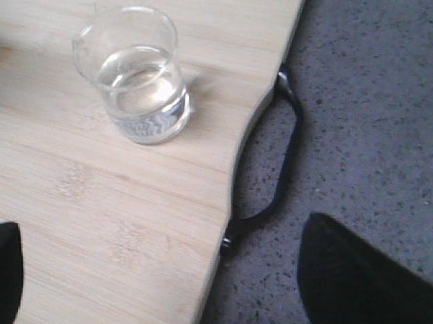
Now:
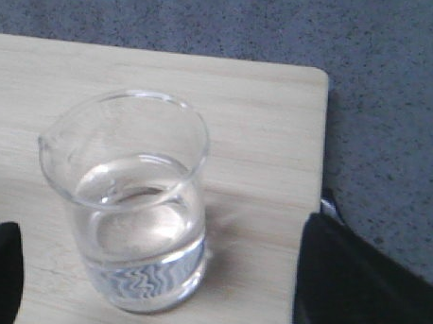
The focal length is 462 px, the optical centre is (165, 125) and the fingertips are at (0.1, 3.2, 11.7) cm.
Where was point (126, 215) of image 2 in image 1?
[131, 91]
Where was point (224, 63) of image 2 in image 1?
out of view
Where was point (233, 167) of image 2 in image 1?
[217, 48]
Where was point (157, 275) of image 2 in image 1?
[154, 123]
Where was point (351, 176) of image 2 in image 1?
[313, 52]
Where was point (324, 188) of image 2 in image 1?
[283, 64]
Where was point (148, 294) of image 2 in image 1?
[149, 133]
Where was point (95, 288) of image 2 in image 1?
[117, 129]
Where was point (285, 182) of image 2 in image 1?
[254, 60]
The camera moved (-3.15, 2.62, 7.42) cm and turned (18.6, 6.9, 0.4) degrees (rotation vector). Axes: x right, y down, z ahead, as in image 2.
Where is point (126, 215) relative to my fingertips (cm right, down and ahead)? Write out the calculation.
Match in image 1: (131, 91)
Lens distortion: small
Corrected for the turn = (131, 91) rotated by (-18.6, -6.9, -0.4) degrees = (72, 245)
Shift in x = 72 - 126 = -54 px
Pixels from centre = 72 - 165 = -93 px
Depth = (focal length × move right - pixels from centre × move ahead) / shift = (462 × (-3.15) - (-93) × 7.42) / (-54) = (-1455.3 - (-690.06)) / (-54) = -765.24 / (-54) = 14.2 cm
Right of the camera = (x - centre x) × depth / focal length = (126 - 165) × 14.2 / 462 = -1.2 cm
Down from the camera = (y - centre y) × depth / focal length = (215 - 125) × 14.2 / 462 = 2.8 cm
From the fingertips = (right, down, depth) - fingertips = (-1.2, 2.8, 14.2) - (0.1, 3.2, 11.7) = (-1.3, -0.4, 2.5) cm
If I closed now, would that point be between the fingertips? no
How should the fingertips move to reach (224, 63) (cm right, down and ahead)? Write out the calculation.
Match in image 1: out of view, so can't triangulate
Depth by eye ≈ 26.5 cm
Right of the camera = (x - centre x) × depth / focal length = (224 - 165) × 26.5 / 462 = 3.4 cm
Down from the camera = (y - centre y) × depth / focal length = (63 - 125) × 26.5 / 462 = -3.6 cm
From the fingertips = (right, down, depth) - fingertips = (3.4, -3.6, 26.5) - (0.1, 3.2, 11.7) = (3.3, -6.8, 14.8) cm
If I closed now, would that point be between the fingertips? no
